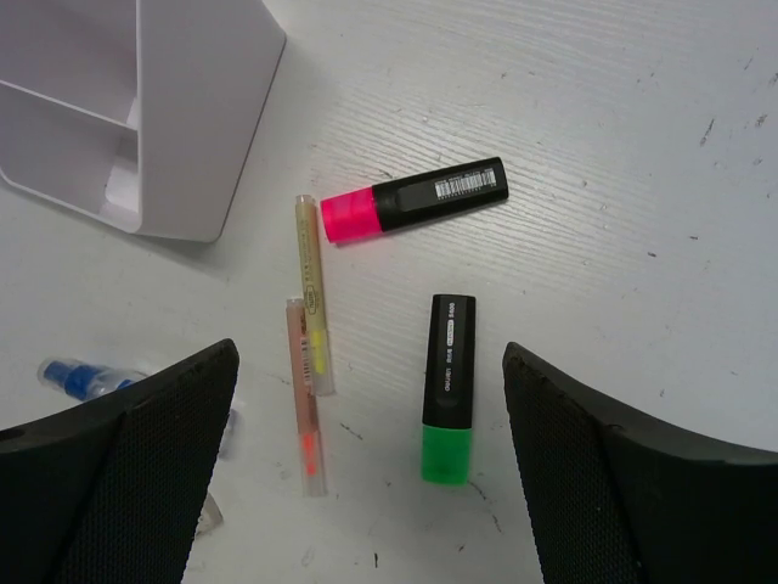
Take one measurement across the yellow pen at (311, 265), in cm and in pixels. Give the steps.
Real size ≈ 12.1 cm
Edge pixels: (304, 195), (324, 396)
Apparent size = √((324 − 304)² + (396 − 195)²) = 202 px
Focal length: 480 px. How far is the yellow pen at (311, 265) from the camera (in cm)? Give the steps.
Distance from the camera = focal length × real size ÷ apparent size = 480 × 12.1 ÷ 202 = 28.8 cm
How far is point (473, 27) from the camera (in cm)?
26.8
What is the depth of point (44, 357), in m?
0.333
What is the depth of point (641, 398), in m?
0.253
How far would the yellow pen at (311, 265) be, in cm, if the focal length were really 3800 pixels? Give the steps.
Distance from the camera = focal length × real size ÷ apparent size = 3800 × 12.1 ÷ 202 = 227.6 cm
